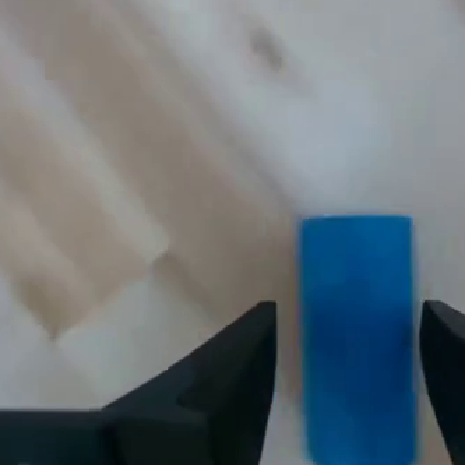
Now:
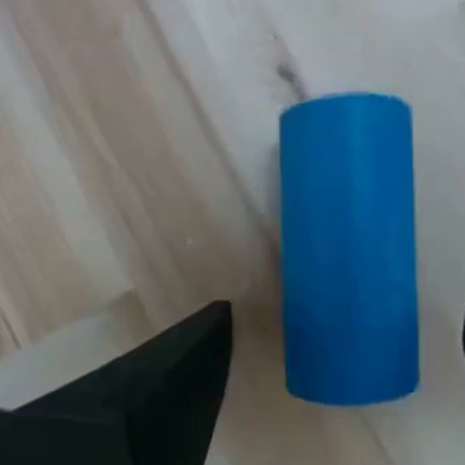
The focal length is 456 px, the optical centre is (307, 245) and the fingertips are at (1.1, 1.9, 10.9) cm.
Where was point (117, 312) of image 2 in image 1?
[161, 271]
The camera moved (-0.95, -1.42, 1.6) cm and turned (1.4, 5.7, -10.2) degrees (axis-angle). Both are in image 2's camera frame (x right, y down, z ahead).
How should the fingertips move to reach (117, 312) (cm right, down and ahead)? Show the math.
In image 1: (161, 271)
Lens distortion: small
Corrected for the turn = (161, 271) rotated by (-1.4, -5.7, 10.2) degrees = (106, 252)
Shift in y = 252 - 312 = -60 px
Pixels from centre = 252 - 245 = 7 px
Depth = (focal length * move down - pixels from centre * move ahead) / shift = (456 * (-1.42) - 7 * 1.6) / (-60) = (-647.52 - 11.2) / (-60) = -658.72 / (-60) = 11.0 cm
Right of the camera = (x - centre x) * depth / focal length = (117 - 307) * 11.0 / 456 = -4.6 cm
Down from the camera = (y - centre y) * depth / focal length = (312 - 245) * 11.0 / 456 = 1.6 cm
From the fingertips = (right, down, depth) - fingertips = (-4.6, 1.6, 11.0) - (1.1, 1.9, 10.9) = (-5.7, -0.3, 0.1) cm
Between the fingers? no
